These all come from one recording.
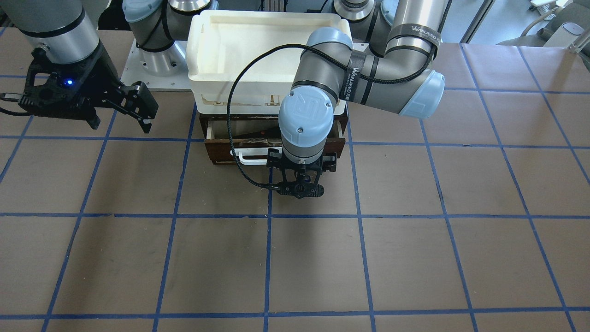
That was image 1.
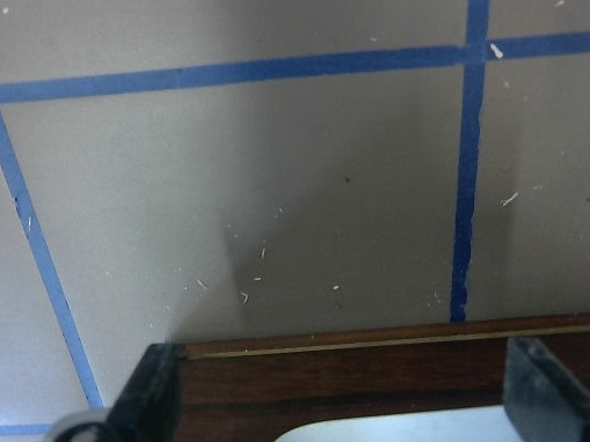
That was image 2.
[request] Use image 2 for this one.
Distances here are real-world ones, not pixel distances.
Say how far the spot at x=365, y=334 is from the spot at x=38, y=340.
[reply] Around 8.1 inches
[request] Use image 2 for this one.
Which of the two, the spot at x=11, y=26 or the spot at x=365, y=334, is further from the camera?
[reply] The spot at x=365, y=334
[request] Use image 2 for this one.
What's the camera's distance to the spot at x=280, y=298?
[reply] Around 12.7 inches
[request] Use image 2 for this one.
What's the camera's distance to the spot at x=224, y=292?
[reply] Around 12.7 inches
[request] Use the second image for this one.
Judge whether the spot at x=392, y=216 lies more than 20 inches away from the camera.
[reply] No
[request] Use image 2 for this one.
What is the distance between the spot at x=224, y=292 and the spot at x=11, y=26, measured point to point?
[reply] Around 6.9 inches
